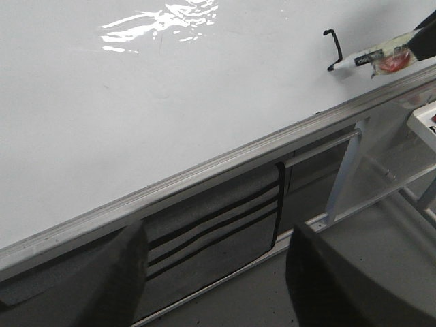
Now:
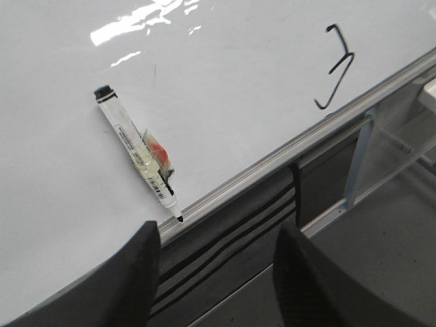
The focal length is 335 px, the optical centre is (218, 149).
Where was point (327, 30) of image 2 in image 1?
[324, 34]
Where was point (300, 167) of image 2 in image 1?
[286, 166]
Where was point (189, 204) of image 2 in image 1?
[173, 173]
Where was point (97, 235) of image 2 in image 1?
[83, 185]
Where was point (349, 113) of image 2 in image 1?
[336, 115]
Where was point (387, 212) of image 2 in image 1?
[367, 241]
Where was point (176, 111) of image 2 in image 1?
[175, 81]
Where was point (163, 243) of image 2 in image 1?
[143, 205]
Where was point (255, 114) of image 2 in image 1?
[248, 98]
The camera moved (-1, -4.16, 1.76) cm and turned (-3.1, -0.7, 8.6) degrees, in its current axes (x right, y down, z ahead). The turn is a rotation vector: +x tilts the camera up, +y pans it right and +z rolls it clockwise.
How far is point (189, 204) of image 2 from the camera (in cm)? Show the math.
Same point in image 1: (173, 173)
Lens distortion: small
Without the rotation = (173, 173) rotated by (3.1, 0.7, -8.6) degrees = (180, 161)
Disparity in y = 161 - 204 = -43 px
Pixels from centre = 161 - 149 = 12 px
Depth = (focal length * move down - pixels from centre * move ahead) / disparity = (335 * (-4.16) - 12 * 1.76) / (-43) = (-1393.6 - 21.12) / (-43) = -1414.72 / (-43) = 32.9 cm
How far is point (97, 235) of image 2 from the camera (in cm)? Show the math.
Same point in image 1: (83, 185)
Lens distortion: small
Without the rotation = (83, 185) rotated by (3.1, 0.7, -8.6) degrees = (94, 186)
Disparity in y = 186 - 235 = -49 px
Pixels from centre = 186 - 149 = 37 px
Depth = (focal length * move down - pixels from centre * move ahead) / disparity = (335 * (-4.16) - 37 * 1.76) / (-49) = (-1393.6 - 65.12) / (-49) = -1458.72 / (-49) = 29.8 cm
